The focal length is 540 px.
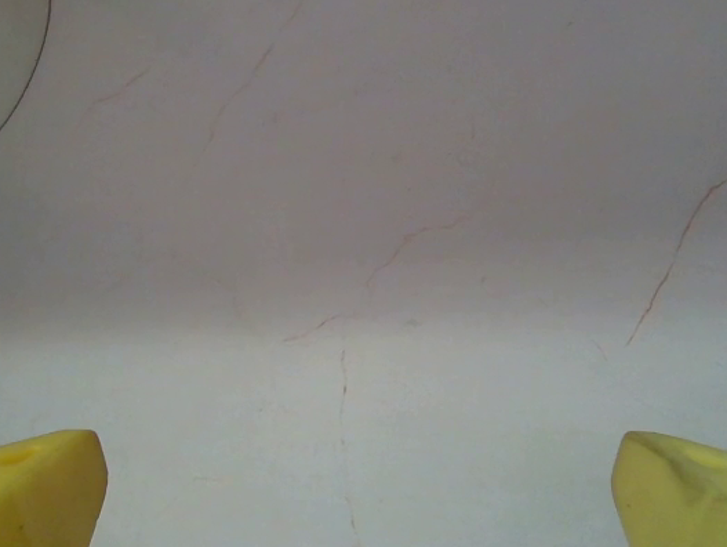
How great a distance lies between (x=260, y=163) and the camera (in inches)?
12.37

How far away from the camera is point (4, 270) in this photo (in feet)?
1.443

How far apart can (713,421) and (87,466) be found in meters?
0.185

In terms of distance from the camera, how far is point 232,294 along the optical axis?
0.302 meters

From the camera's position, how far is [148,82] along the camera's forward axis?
1.288 ft

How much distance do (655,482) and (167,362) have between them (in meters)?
0.283

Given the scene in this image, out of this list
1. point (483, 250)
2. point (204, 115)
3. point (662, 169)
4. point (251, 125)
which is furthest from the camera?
point (204, 115)

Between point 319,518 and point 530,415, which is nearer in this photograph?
point 530,415

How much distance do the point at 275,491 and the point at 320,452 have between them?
0.105 ft

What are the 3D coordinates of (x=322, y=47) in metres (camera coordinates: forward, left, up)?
(0.309, 0.024, 0.130)

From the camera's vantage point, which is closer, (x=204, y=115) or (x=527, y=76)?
(x=527, y=76)

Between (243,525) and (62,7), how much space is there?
1.616 feet

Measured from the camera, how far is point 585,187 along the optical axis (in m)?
0.217

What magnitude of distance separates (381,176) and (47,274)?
28.8 cm

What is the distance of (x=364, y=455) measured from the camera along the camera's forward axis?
240 mm

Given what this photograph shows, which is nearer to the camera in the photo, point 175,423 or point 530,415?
point 530,415

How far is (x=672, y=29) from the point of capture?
213 mm

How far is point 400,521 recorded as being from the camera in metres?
0.225

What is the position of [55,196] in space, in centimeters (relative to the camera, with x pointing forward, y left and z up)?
(42.4, 24.6, 6.1)

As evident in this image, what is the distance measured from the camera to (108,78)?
424mm

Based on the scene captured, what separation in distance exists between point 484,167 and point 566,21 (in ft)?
0.239

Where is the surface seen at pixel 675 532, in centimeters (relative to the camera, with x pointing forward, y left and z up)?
(7.9, -4.5, -3.7)

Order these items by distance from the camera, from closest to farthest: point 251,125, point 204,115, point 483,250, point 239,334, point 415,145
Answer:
point 483,250 < point 415,145 < point 239,334 < point 251,125 < point 204,115
